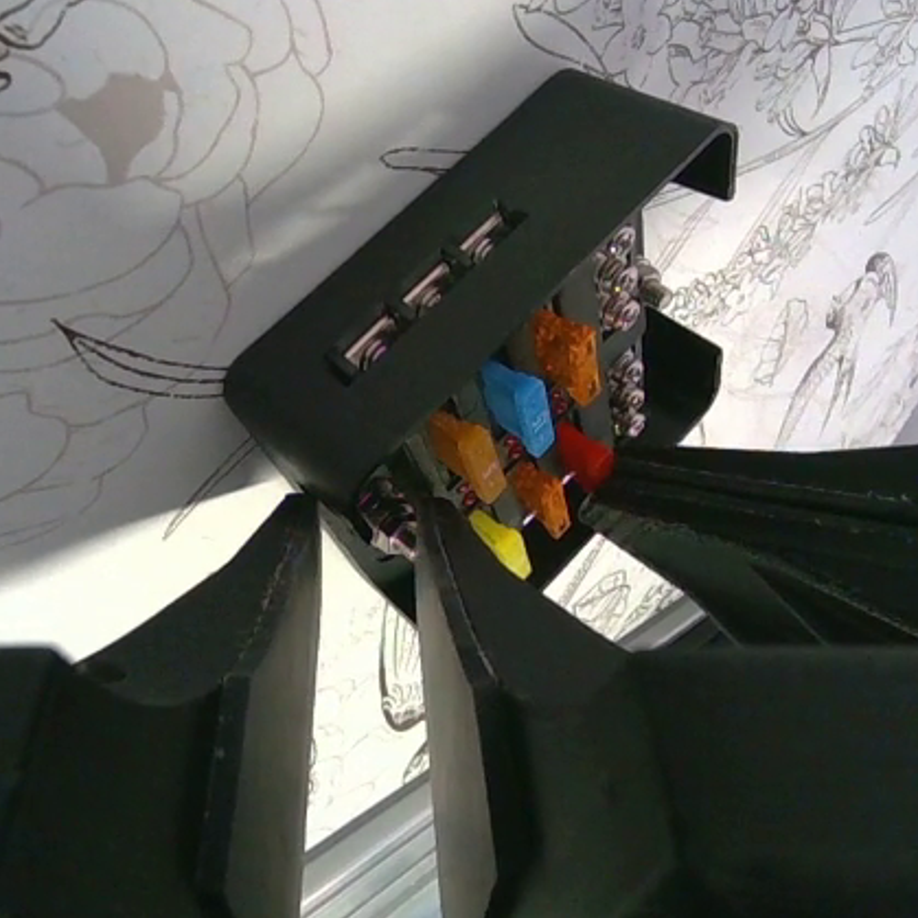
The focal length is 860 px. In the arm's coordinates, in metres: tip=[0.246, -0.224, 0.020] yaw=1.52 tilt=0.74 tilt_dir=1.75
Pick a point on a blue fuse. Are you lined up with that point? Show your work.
Blue fuse: pixel (515, 395)
Spot straight below the gripper: (342, 511)
Error right in the image: about 0.026 m
Error up in the image: about 0.021 m
Image right, in the arm's axes = (cos(yaw), sin(yaw)) = (cos(1.52), sin(1.52)) = (0.051, 0.999)
Image up, in the arm's axes = (-sin(yaw), cos(yaw)) = (-0.999, 0.051)
Move = error right * image right + error up * image up = 0.026 * (0.051, 0.999) + 0.021 * (-0.999, 0.051) = (-0.020, 0.027) m
New position = tip + move = (0.246, -0.224) + (-0.020, 0.027) = (0.226, -0.197) m
Length of the move = sqrt((-0.020)^2 + 0.027^2) = 0.034 m
Lined up (within 0.02 m)? 0.034 >= 0.02, so no
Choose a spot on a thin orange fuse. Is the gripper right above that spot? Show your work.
Thin orange fuse: pixel (564, 345)
Spot straight below the gripper: (342, 511)
Error right in the image: about 0.038 m
Error up in the image: about 0.026 m
Image right, in the arm's axes = (cos(yaw), sin(yaw)) = (cos(1.52), sin(1.52)) = (0.051, 0.999)
Image up, in the arm's axes = (-sin(yaw), cos(yaw)) = (-0.999, 0.051)
Move = error right * image right + error up * image up = 0.038 * (0.051, 0.999) + 0.026 * (-0.999, 0.051) = (-0.024, 0.039) m
New position = tip + move = (0.246, -0.224) + (-0.024, 0.039) = (0.222, -0.185) m
Length of the move = sqrt((-0.024)^2 + 0.039^2) = 0.046 m
Lined up (within 0.02 m)? 0.046 >= 0.02, so no
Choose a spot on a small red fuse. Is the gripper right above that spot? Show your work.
Small red fuse: pixel (583, 454)
Spot straight below the gripper: (342, 511)
Error right in the image: about 0.048 m
Error up in the image: about -0.006 m, ignoring height (the point only appears above the landing spot because of the viewpoint)
Image right, in the arm's axes = (cos(yaw), sin(yaw)) = (cos(1.52), sin(1.52)) = (0.051, 0.999)
Image up, in the arm's axes = (-sin(yaw), cos(yaw)) = (-0.999, 0.051)
Move = error right * image right + error up * image up = 0.048 * (0.051, 0.999) + (-0.006) * (-0.999, 0.051) = (0.008, 0.048) m
New position = tip + move = (0.246, -0.224) + (0.008, 0.048) = (0.254, -0.176) m
Length of the move = sqrt(0.008^2 + 0.048^2) = 0.049 m
Lined up (within 0.02 m)? 0.049 >= 0.02, so no
